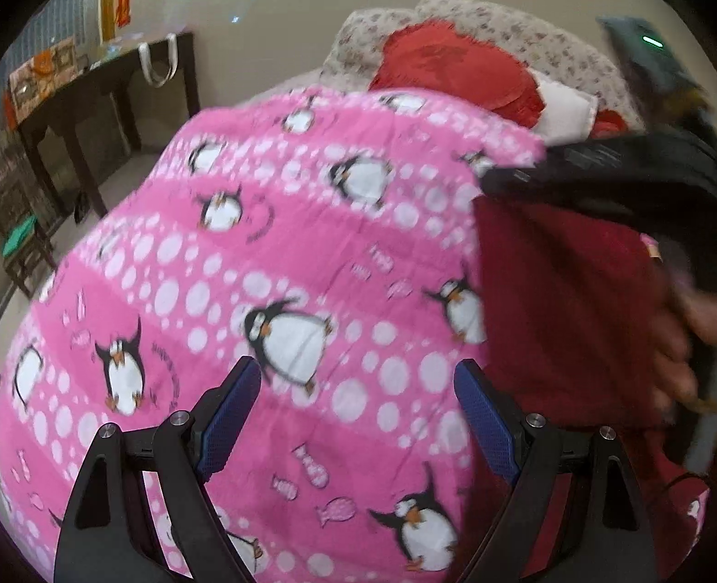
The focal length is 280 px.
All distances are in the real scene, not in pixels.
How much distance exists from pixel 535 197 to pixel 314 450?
188mm

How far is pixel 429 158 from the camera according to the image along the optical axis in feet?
0.717

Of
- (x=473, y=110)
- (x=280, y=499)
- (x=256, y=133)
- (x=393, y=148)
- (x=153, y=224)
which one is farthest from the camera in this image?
(x=473, y=110)

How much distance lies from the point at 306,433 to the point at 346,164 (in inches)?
7.95

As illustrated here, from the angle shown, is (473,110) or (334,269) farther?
(473,110)

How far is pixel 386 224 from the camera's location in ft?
0.665

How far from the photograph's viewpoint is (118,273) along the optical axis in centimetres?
15.0

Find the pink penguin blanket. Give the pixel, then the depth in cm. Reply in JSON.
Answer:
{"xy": [268, 266], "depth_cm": 17.7}

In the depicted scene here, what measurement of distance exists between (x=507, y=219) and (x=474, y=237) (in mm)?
30

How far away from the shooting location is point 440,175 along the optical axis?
210mm

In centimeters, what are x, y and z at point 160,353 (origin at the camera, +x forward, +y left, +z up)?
(13.7, 12.0, -3.8)

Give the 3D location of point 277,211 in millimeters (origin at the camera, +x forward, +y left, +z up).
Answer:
(202, 61, 60)

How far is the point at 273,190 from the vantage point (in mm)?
213

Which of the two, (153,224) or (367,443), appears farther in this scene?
(153,224)

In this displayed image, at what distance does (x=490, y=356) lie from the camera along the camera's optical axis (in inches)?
5.63

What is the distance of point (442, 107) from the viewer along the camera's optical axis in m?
0.261

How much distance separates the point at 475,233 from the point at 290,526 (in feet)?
0.735

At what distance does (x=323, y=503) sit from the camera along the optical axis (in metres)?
0.110
